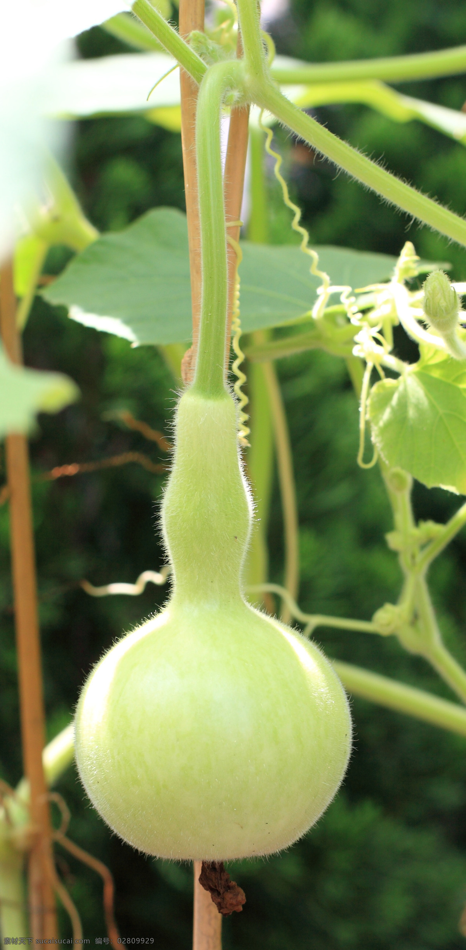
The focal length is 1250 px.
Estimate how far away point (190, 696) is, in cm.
33.7
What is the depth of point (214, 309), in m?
0.334
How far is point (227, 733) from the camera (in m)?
0.334
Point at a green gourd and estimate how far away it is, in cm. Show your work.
Position in the image: (212, 685)
Endpoints: (200, 392), (212, 860)
Apparent size = sqrt((212 - 200)^2 + (860 - 392)^2) = 468 px
Physical size: about 12.9 cm
Depth = focal length * physical size / apparent size = 1250 * 12.9 / 468 = 34.5 cm
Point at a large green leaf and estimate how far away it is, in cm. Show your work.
Position in the image: (162, 291)
Endpoints: (45, 291), (390, 271)
Apparent size = sqrt((390 - 45)^2 + (291 - 271)^2) = 346 px
Physical size: about 15.2 cm
Depth = focal length * physical size / apparent size = 1250 * 15.2 / 346 = 54.9 cm
